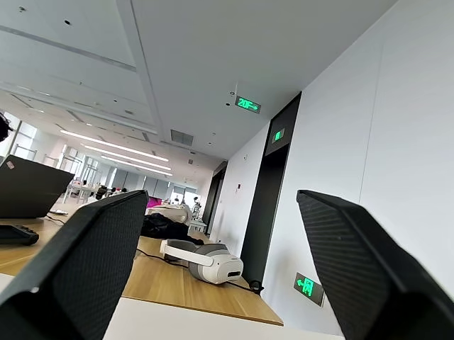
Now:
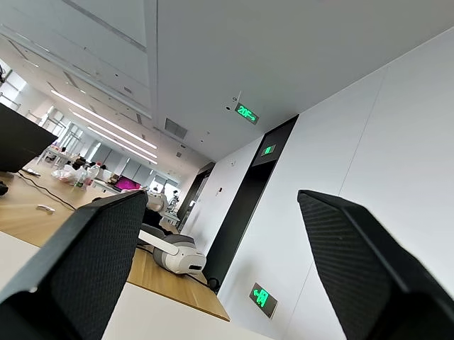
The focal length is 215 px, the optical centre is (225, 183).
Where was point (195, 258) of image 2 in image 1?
[231, 265]
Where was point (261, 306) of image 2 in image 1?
[308, 295]
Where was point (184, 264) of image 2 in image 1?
[222, 273]
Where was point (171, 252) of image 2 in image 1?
[206, 263]
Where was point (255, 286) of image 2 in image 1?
[298, 276]
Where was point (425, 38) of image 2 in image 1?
out of view
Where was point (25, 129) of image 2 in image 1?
[43, 174]
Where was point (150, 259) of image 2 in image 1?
[187, 274]
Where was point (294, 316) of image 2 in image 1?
hidden
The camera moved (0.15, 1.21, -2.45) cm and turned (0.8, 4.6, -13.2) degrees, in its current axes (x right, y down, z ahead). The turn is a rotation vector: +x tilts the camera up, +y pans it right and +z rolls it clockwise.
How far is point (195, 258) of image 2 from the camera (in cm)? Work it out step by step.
In image 1: (231, 265)
Lens distortion: small
Without the rotation = (231, 265) rotated by (-0.8, -4.6, 13.2) degrees = (194, 266)
Parallax in y = 266 - 258 = 8 px, too small to triangulate
Estimated depth ≈ 64.9 cm
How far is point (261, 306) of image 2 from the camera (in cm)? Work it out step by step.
In image 1: (308, 295)
Lens distortion: small
Without the rotation = (308, 295) rotated by (-0.8, -4.6, 13.2) degrees = (262, 310)
Parallax in y = 310 - 306 = 4 px, too small to triangulate
Estimated depth ≈ 145.3 cm
